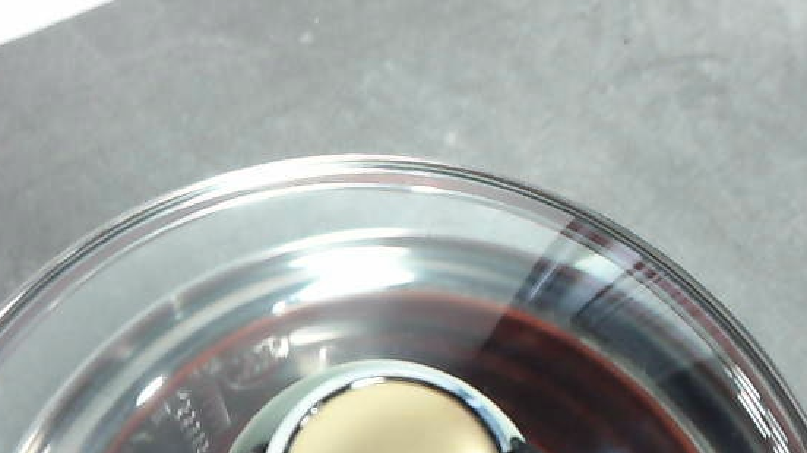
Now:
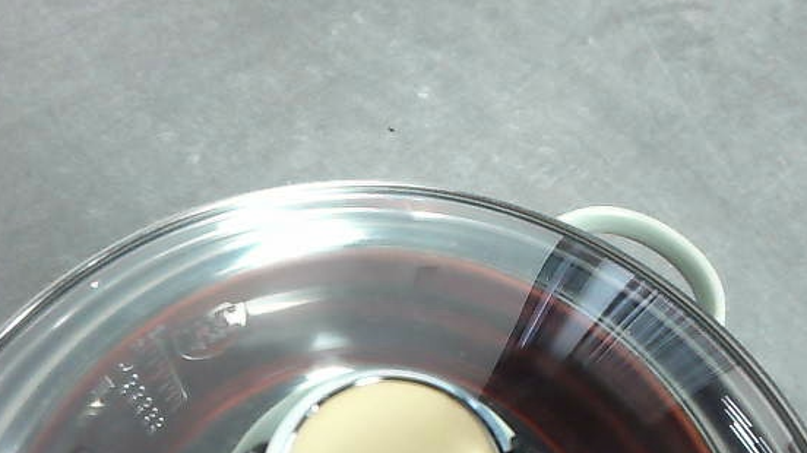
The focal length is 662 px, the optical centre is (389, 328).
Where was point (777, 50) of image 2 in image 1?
[791, 100]
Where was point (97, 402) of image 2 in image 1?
[155, 427]
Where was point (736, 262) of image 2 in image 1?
[749, 304]
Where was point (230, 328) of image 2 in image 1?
[273, 360]
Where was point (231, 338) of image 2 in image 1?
[273, 369]
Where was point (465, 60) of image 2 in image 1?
[490, 107]
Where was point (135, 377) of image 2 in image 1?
[188, 404]
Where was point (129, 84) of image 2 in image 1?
[175, 126]
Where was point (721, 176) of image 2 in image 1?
[736, 221]
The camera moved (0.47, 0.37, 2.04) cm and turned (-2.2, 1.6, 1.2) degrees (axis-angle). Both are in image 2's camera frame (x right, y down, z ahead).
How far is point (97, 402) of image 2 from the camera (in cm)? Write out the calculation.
Same point in image 1: (155, 427)
Lens distortion: small
Corrected for the turn = (155, 427) rotated by (2.2, -1.6, -1.2) degrees = (137, 407)
Parallax in x = 137 - 97 = 40 px
Pixels from centre = 137 - 389 = -252 px
Depth = (focal length * move right - pixels from centre * move ahead) / parallax = (662 * 0.47 - (-252) * 2.04) / 40 = (311.14 - (-514.08)) / 40 = 825.22 / 40 = 20.6 cm
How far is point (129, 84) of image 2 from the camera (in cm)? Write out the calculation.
Same point in image 1: (175, 126)
Lens distortion: small
Corrected for the turn = (175, 126) rotated by (2.2, -1.6, -1.2) degrees = (147, 101)
Parallax in x = 147 - 129 = 18 px
Pixels from centre = 147 - 389 = -242 px
Depth = (focal length * move right - pixels from centre * move ahead) / parallax = (662 * 0.47 - (-242) * 2.04) / 18 = (311.14 - (-493.68)) / 18 = 804.82 / 18 = 44.7 cm
